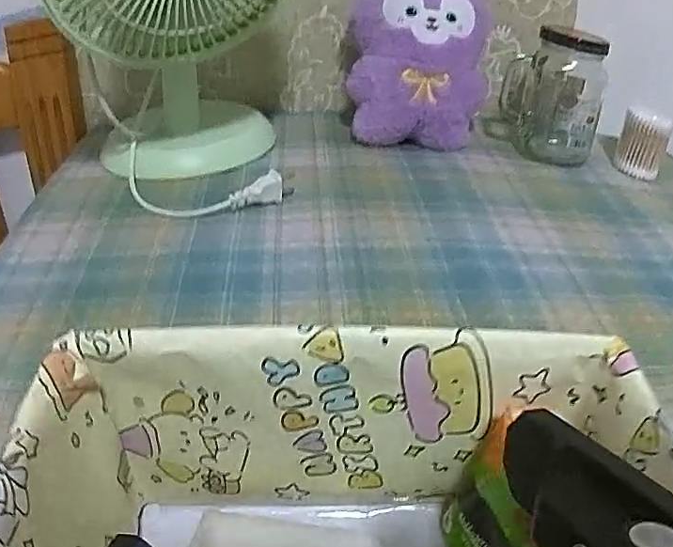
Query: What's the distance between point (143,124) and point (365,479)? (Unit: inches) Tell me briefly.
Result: About 18.0 in apart.
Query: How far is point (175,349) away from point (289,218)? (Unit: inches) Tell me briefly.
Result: Estimated: 10.7 in.
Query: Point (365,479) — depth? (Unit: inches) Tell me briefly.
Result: Roughly 8.1 in from the viewpoint.
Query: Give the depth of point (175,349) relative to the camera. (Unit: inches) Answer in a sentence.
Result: I'd say 6.9 in.
